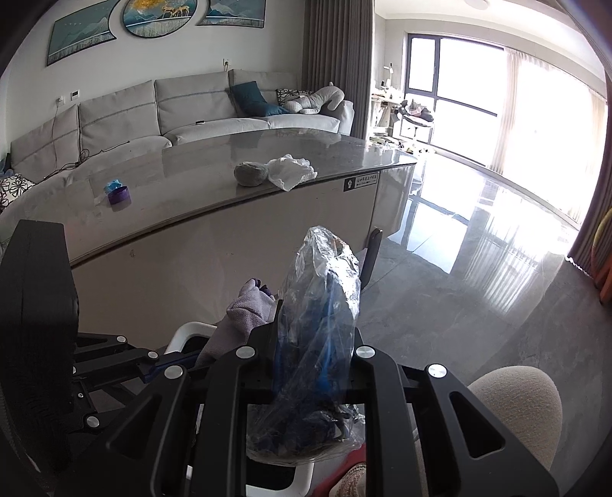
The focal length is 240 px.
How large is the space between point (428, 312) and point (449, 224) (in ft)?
2.610

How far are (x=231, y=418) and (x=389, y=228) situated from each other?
687mm

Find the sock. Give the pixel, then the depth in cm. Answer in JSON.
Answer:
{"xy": [244, 310], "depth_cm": 15.3}

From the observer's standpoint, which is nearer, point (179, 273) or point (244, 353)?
point (244, 353)

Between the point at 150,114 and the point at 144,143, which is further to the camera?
the point at 150,114

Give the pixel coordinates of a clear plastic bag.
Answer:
(321, 325)

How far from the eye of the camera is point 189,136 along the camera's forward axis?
47.96 inches

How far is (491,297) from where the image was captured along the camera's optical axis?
2.322ft

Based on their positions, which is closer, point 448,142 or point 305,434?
point 305,434

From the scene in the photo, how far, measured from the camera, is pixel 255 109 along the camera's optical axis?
1.718 metres

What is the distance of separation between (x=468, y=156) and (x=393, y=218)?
3555 mm

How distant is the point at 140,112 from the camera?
1.297 metres

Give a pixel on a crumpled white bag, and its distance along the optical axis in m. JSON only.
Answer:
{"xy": [290, 172], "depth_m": 0.360}

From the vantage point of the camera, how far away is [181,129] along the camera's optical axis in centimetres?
134.2

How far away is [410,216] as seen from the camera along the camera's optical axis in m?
1.231

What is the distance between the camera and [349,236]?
1.821ft

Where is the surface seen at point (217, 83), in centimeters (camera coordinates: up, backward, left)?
(154.7, -164.5, 81.3)

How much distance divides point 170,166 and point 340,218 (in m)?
0.434

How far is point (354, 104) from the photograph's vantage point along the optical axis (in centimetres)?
205.1

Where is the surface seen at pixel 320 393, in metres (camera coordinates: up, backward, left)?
(-0.049, -0.070, -0.005)

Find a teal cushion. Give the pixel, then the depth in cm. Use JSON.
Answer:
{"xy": [252, 99], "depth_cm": 174.6}
